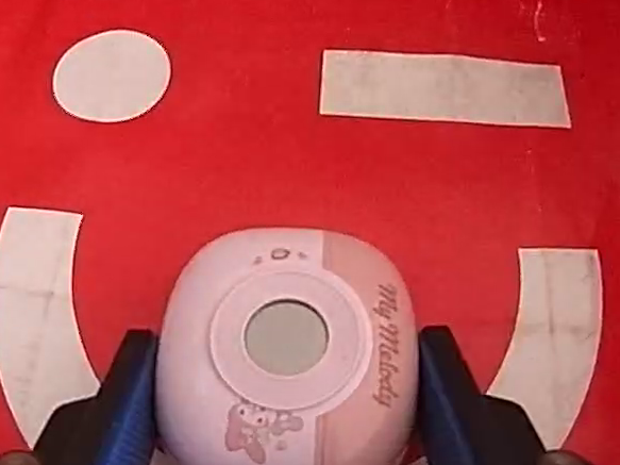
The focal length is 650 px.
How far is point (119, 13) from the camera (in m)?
0.18
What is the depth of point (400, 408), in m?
0.10
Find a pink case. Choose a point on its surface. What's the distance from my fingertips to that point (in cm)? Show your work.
Where the fingertips would meet: pixel (290, 359), depth ~ 12.9 cm
Pink case: pixel (321, 433), depth ~ 9.3 cm
Forward = object depth - fingertip depth = 9.3 - 12.9 = -3.6 cm
Right of the fingertips ~ 0.4 cm
Down from the fingertips ~ 0.2 cm
Distance = sqrt(forward**2 + right**2 + down**2) = sqrt((-3.6)**2 + 0.4**2 + 0.2**2) = 3.6 cm
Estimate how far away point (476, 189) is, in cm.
14.7
